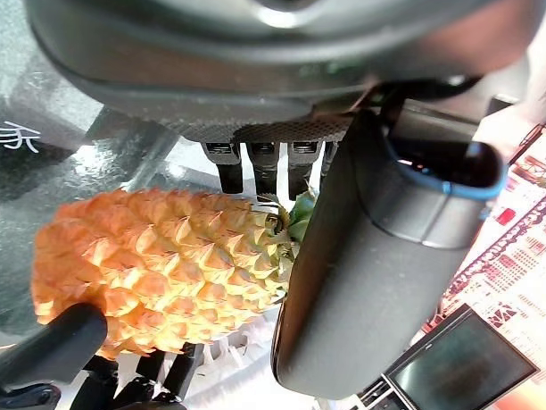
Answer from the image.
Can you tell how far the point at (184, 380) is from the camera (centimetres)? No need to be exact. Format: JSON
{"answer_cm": 17}

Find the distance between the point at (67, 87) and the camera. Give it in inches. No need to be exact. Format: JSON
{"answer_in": 7}

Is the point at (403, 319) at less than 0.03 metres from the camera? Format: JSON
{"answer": false}

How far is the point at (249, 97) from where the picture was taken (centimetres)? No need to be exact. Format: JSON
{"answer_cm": 6}

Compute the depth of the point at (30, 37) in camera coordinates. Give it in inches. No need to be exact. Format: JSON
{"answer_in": 6}

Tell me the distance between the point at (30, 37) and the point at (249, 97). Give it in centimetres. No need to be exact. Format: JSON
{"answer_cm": 17}

